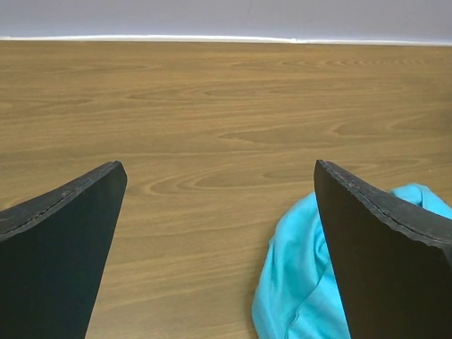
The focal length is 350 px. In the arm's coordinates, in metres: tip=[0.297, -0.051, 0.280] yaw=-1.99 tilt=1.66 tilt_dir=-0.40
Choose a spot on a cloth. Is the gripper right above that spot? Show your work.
Cloth: pixel (297, 305)
Going straight down, the gripper lands at: (186, 335)
Error right in the picture ≈ 0.107 m
Error up in the picture ≈ 0.025 m
Picture right, in the arm's axes = (cos(yaw), sin(yaw)) = (cos(-1.99), sin(-1.99)) = (-0.407, -0.913)
Picture up, in the arm's axes = (-sin(yaw), cos(yaw)) = (0.913, -0.407)
Move = error right · picture right + error up · picture up = 0.107 · (-0.407, -0.913) + 0.025 · (0.913, -0.407) = (-0.021, -0.108) m
Goal = tip + move = (0.297, -0.051) + (-0.021, -0.108) = (0.276, -0.159) m
Distance to move = √((-0.021)² + (-0.108)²) = 0.110 m
Lined up (within 0.02 m)? 0.110 ≥ 0.02, so no
